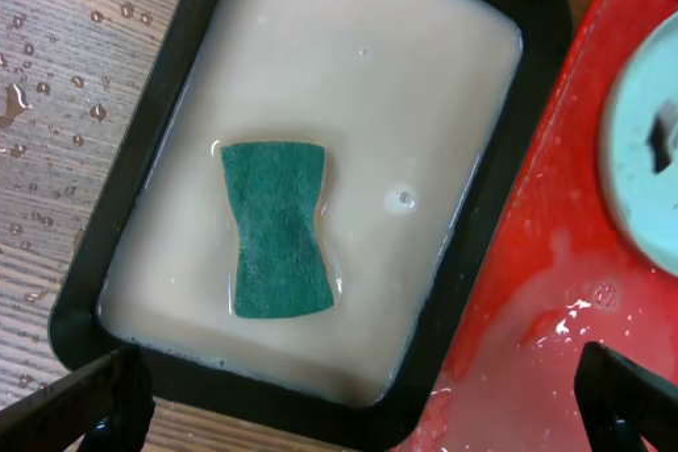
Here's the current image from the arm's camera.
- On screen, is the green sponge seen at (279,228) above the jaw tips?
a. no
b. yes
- b
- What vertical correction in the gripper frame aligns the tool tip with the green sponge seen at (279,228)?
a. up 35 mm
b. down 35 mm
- b
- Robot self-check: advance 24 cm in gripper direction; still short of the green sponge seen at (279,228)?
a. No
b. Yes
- a
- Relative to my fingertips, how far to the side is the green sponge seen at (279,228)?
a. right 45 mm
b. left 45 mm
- b
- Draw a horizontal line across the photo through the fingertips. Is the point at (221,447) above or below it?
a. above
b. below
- b
